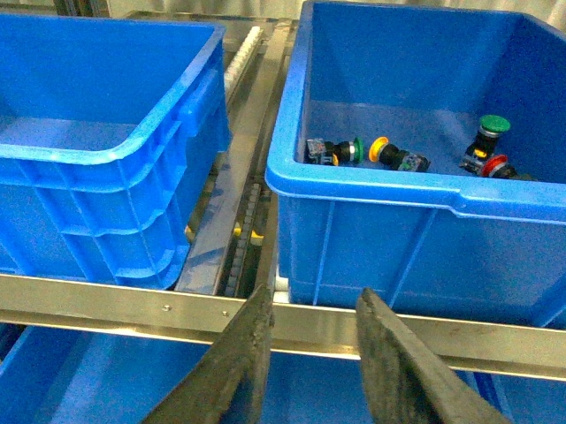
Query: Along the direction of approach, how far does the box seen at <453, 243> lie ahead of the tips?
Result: ~12.9 cm
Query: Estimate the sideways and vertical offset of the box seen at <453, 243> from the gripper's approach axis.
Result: right 11.2 cm / down 7.2 cm
